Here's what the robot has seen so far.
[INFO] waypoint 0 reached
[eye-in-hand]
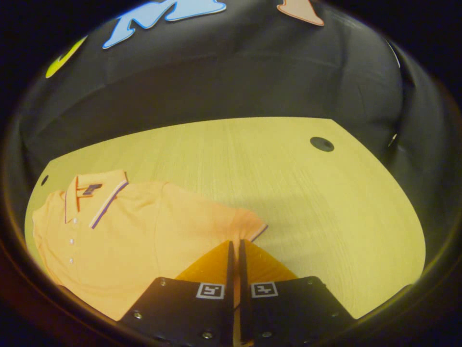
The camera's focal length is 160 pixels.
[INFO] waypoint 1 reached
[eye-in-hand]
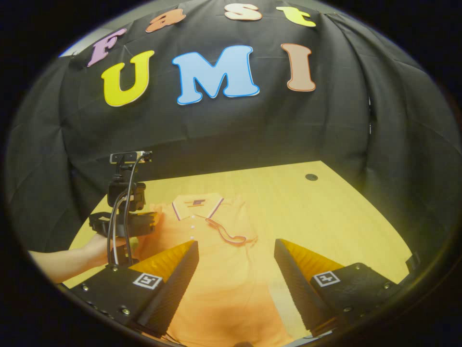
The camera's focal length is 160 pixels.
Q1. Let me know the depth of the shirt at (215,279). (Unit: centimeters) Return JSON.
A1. {"estimate_cm": 25.6}

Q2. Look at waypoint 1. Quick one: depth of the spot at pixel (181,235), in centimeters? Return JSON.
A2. {"estimate_cm": 38.1}

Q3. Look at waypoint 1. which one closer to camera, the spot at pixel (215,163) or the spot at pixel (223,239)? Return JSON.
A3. {"estimate": "spot at pixel (223,239)"}

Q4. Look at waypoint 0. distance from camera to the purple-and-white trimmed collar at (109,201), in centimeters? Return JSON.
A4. {"estimate_cm": 17.9}

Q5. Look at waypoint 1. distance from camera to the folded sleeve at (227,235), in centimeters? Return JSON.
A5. {"estimate_cm": 36.3}

